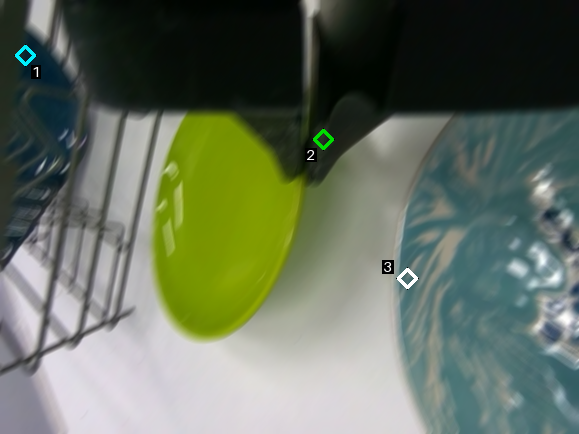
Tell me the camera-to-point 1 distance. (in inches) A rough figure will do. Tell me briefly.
Its depth is about 11 in.
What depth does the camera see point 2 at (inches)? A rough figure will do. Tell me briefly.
Point 2 sits about 4 in away.
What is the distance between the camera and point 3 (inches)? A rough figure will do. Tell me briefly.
About 5 in from the camera.
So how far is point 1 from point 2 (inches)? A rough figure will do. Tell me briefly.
About 11 in apart.
